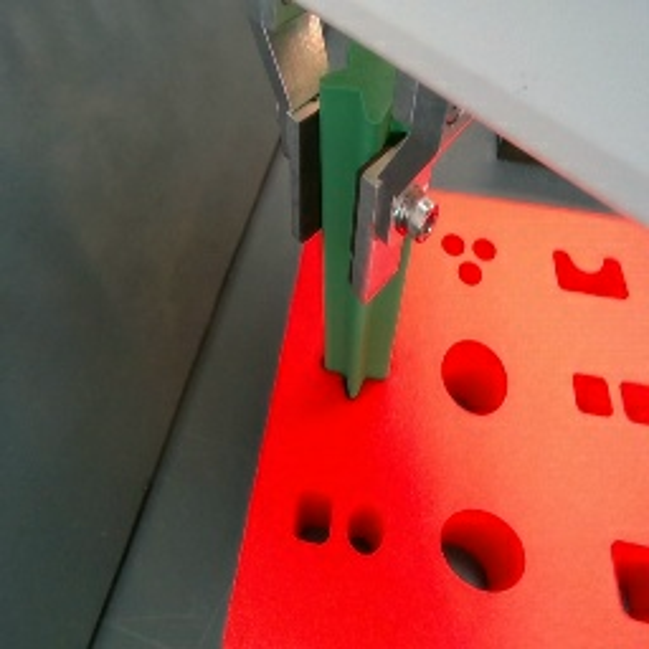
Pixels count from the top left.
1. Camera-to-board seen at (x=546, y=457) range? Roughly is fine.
About 20cm
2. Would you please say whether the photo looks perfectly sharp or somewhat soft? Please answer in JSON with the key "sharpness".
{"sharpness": "somewhat soft"}
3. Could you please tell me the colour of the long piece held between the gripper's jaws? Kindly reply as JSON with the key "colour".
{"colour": "green"}
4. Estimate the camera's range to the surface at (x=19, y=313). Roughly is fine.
About 21cm
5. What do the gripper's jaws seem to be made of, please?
Metal, by the look of it
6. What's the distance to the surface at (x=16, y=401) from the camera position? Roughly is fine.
About 20cm
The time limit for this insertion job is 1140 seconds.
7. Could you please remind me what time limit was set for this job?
1140 seconds
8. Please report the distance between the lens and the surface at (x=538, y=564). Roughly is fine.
About 18cm
